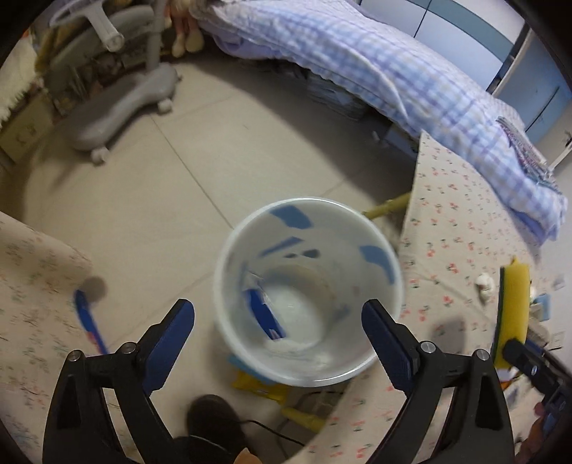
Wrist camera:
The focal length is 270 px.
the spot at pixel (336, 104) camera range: 75 cm
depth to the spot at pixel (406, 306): 19 cm
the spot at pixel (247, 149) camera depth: 64 cm
